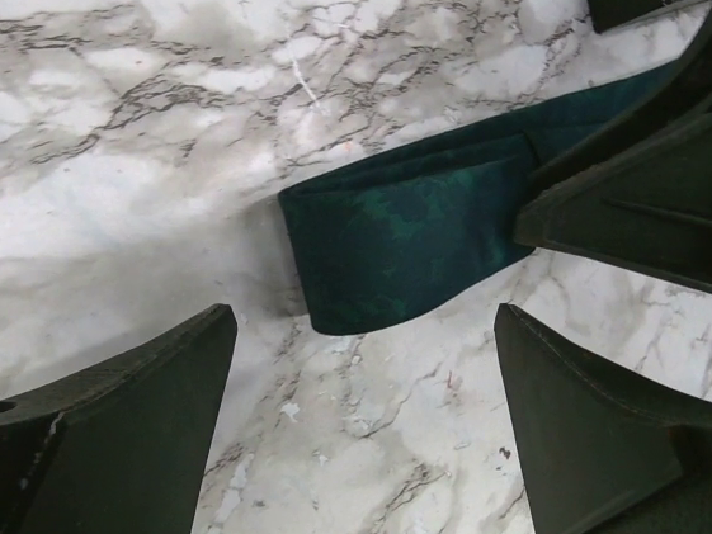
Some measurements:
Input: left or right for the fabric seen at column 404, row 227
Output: right
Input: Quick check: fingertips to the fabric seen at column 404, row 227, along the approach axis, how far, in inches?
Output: roughly 1.6 inches
